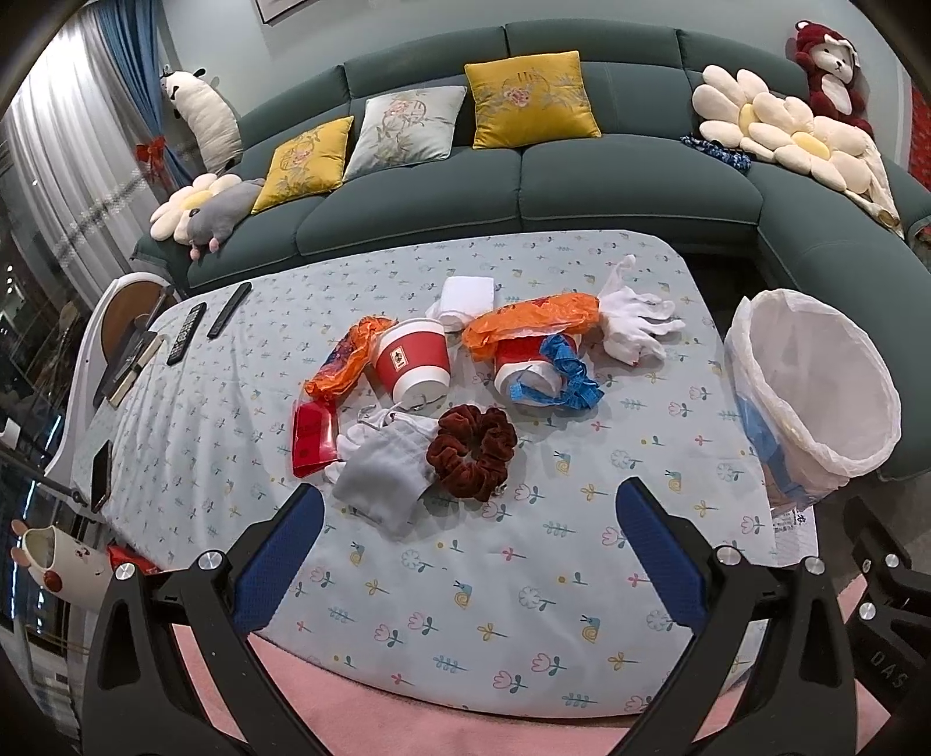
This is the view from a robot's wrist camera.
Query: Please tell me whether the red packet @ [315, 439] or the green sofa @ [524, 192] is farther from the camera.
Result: green sofa
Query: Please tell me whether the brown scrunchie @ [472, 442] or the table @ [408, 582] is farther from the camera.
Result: brown scrunchie
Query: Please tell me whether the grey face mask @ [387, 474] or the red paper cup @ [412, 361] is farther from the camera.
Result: red paper cup
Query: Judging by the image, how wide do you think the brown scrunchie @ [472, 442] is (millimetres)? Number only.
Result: 63
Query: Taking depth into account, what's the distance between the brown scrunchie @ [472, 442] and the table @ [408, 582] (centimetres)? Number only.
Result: 12.7
